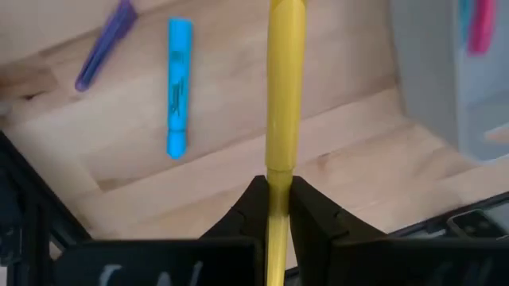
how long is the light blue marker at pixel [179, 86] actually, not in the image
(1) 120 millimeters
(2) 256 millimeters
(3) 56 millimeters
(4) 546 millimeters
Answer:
1
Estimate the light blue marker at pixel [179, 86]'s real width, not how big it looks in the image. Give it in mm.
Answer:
17 millimeters
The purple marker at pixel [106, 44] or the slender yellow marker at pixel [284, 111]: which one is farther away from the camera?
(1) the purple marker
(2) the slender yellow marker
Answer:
1
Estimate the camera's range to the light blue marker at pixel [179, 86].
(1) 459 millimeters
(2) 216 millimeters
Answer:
2
